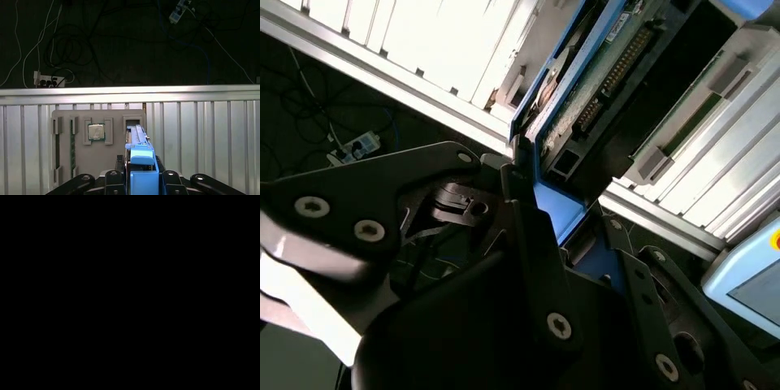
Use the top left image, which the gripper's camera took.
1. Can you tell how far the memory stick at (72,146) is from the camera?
0.341 m, roughly.
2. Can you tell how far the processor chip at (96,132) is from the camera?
0.346 m, roughly.
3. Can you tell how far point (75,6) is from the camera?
1.196 m, roughly.
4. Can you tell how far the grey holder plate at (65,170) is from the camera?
0.355 m, roughly.
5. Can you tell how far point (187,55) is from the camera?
1.212 m, roughly.
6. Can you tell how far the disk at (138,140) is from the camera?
0.175 m, roughly.
